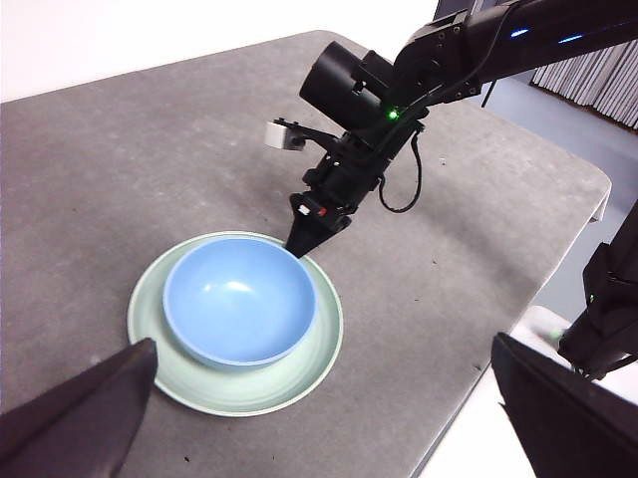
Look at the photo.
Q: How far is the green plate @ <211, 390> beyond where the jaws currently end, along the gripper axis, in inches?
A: 9 inches
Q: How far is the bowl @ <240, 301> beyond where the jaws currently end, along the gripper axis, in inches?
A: 13 inches
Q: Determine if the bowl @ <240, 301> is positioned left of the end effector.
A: Yes
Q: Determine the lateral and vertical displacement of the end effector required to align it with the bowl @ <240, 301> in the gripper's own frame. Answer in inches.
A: Left by 4 inches, then down by 6 inches
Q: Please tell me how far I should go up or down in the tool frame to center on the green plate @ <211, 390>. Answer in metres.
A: Down by 0.21 metres
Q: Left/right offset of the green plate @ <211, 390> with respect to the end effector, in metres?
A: Left by 0.11 metres
